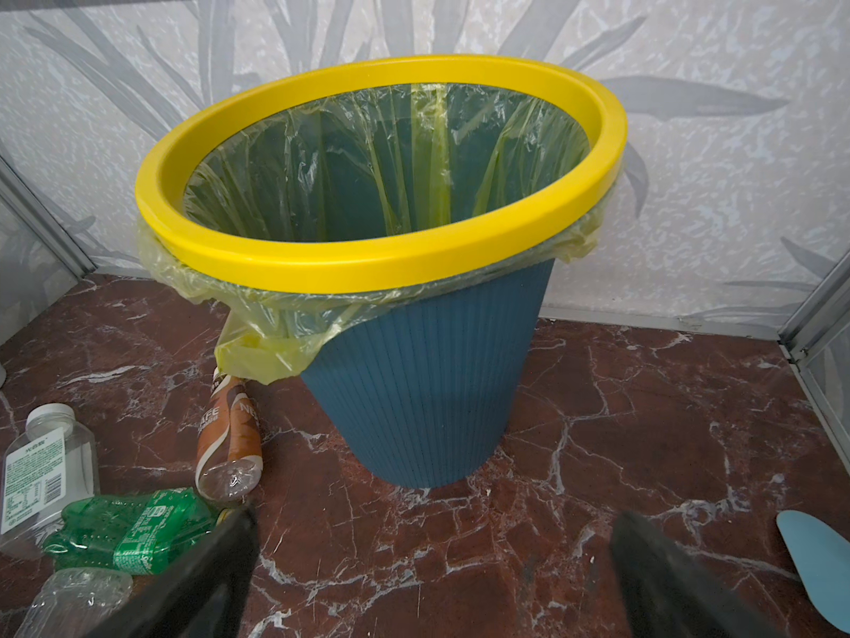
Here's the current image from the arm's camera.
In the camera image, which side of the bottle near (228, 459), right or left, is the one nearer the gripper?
Right.
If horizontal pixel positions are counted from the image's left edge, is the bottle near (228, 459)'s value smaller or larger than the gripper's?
Smaller.
